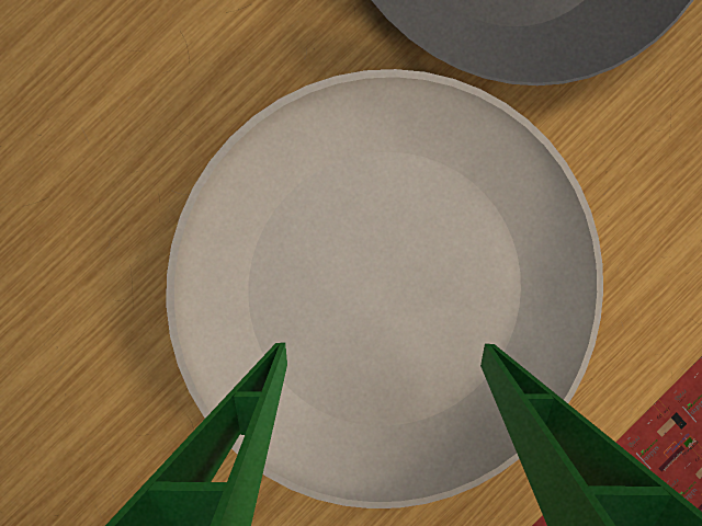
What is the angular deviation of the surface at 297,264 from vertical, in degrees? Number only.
90
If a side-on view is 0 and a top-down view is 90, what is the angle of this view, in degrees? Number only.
83
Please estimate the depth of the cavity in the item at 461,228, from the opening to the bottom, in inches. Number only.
1
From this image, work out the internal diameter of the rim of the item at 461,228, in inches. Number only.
10
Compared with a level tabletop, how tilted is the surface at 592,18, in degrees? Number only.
24
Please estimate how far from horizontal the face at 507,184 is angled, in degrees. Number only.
24
